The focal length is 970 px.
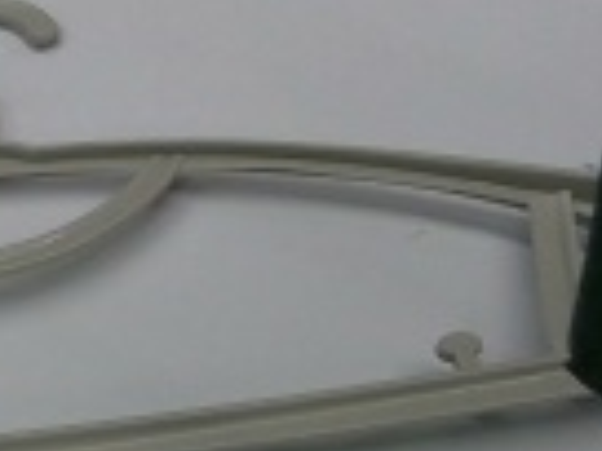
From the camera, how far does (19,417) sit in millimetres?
224

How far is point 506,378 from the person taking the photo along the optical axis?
0.233m

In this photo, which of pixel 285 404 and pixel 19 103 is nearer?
pixel 285 404

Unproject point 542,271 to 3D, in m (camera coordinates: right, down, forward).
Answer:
(0.058, 0.011, 0.265)

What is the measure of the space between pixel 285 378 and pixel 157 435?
36 mm

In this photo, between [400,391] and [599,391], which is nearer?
[599,391]

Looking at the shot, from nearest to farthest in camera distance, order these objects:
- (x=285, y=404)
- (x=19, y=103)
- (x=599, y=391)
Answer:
(x=599, y=391)
(x=285, y=404)
(x=19, y=103)

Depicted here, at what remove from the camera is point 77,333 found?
0.241 meters

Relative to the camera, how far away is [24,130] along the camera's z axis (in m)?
0.287

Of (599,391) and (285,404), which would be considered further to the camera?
(285,404)

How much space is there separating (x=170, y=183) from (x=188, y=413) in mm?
74

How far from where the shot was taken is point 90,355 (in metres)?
0.237

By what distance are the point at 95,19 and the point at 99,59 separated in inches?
0.84

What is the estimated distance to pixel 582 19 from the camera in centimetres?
34.1

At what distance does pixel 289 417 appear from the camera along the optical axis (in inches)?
8.79

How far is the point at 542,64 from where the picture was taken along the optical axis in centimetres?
32.3

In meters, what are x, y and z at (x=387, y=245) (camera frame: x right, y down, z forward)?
(0.021, 0.005, 0.269)

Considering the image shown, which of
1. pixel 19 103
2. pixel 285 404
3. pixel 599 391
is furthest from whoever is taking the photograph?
pixel 19 103

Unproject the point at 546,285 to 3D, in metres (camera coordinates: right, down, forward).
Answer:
(0.058, 0.014, 0.262)

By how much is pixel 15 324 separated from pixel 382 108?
0.131 metres

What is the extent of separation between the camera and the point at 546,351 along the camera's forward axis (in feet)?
0.828

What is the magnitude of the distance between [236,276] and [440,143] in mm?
79

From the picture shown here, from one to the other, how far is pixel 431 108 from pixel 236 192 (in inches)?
2.72
